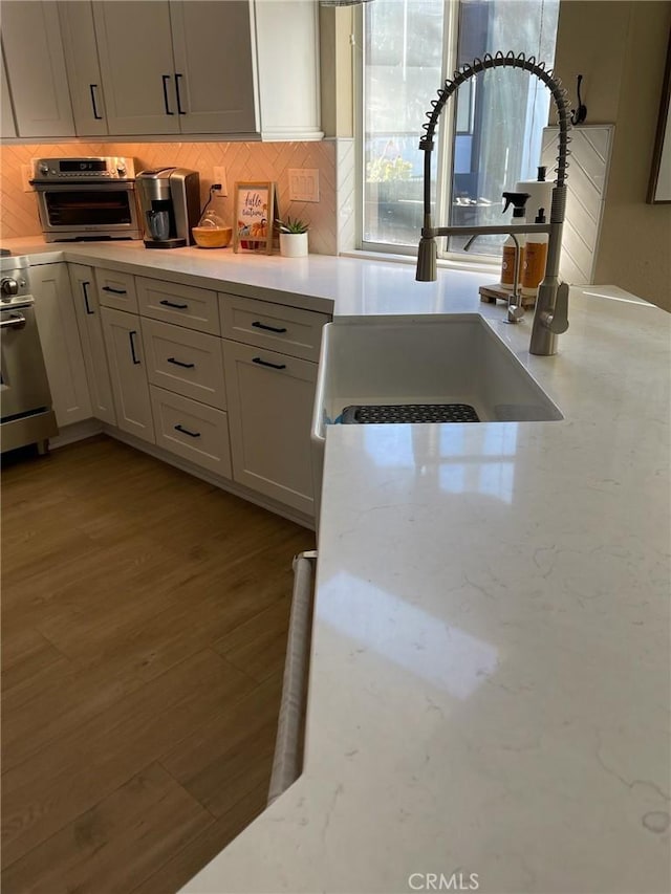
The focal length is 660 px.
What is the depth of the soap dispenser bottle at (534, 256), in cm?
182.3
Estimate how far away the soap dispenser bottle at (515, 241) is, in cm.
184.7
